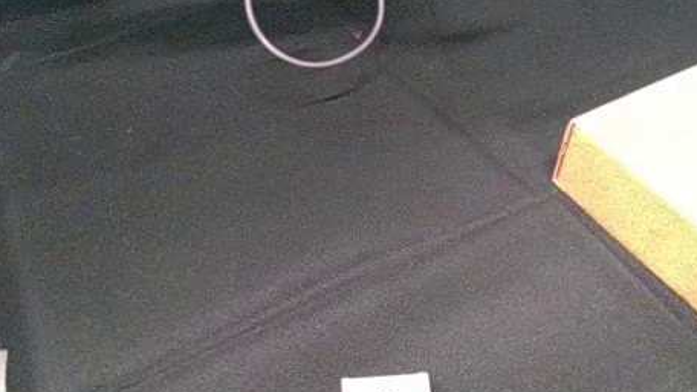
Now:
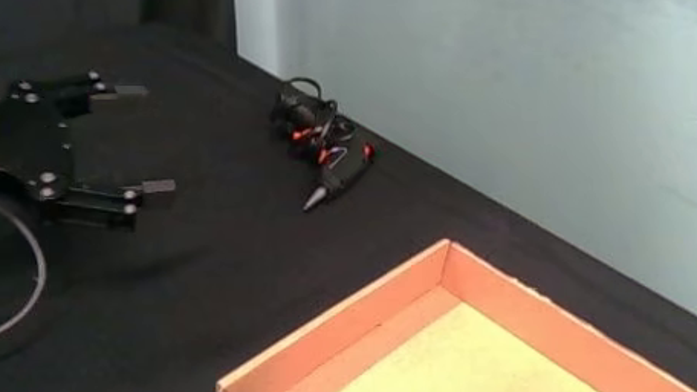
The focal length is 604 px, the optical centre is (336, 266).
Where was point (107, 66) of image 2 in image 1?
out of view
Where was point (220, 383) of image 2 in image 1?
[575, 122]
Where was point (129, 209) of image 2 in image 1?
out of view
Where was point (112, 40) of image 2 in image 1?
out of view
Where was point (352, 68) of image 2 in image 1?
out of view
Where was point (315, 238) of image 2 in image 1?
[641, 20]
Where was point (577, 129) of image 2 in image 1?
out of view
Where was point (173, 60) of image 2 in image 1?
out of view
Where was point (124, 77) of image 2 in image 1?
out of view
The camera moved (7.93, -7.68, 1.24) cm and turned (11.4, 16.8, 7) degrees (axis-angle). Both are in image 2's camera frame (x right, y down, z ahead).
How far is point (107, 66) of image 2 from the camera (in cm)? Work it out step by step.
In image 1: out of view, so can't triangulate
Depth by eye ≈ 68.1 cm
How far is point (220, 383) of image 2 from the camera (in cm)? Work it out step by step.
In image 1: (575, 122)
Lens distortion: small
Without the rotation = (575, 122) rotated by (-11.4, -16.8, -7) degrees = (372, 235)
Shift in x = 372 − 220 = 152 px
Pixels from centre = 372 − 336 = 36 px
Depth = (focal length × move right − pixels from centre × move ahead) / shift = (604 × 7.93 − 36 × 1.24) / 152 = (4789.72 − 44.64) / 152 = 4745.08 / 152 = 31.2 cm
